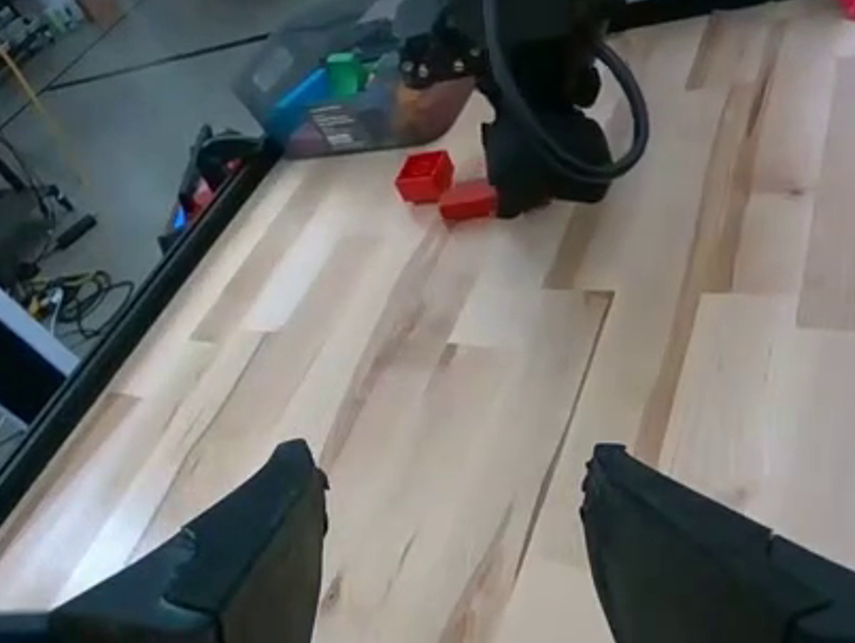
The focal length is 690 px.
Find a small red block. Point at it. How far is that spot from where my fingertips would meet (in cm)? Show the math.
Where the fingertips would meet: at (457, 474), depth ~ 11.0 cm
Small red block: at (426, 169), depth ~ 49.2 cm
Ahead = object depth - fingertip depth = 49.2 - 11.0 = 38.2 cm
Right of the fingertips ~ 1.4 cm
Down from the fingertips ~ -15.0 cm
Distance = sqrt(ahead**2 + right**2 + down**2) = sqrt(38.2**2 + 1.4**2 + (-15.0)**2) = 41.1 cm
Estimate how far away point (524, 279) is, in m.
0.41
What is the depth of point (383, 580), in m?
0.32
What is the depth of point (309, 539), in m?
0.09
